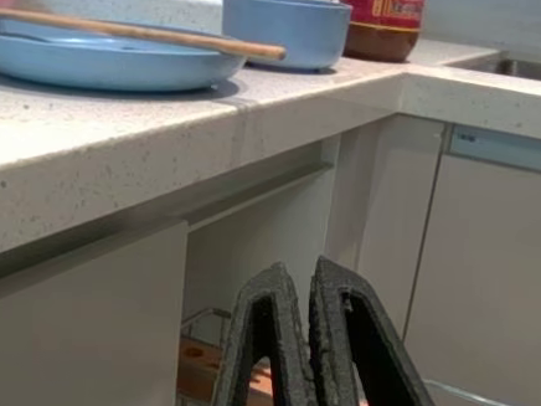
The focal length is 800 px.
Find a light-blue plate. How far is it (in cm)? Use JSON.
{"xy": [84, 58], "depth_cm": 47.3}
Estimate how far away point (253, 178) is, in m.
0.628
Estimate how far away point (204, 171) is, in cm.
48.5
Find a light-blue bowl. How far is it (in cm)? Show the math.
Location: (299, 25)
Opposite edges: (222, 26), (345, 39)
Apparent span = sqrt((345 - 222)^2 + (39 - 26)^2) = 124 px
Real span: about 10.5 cm
Distance from the camera = focal length * real span / apparent span = 800 * 10.5 / 124 = 67.7 cm
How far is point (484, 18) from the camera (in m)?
1.217
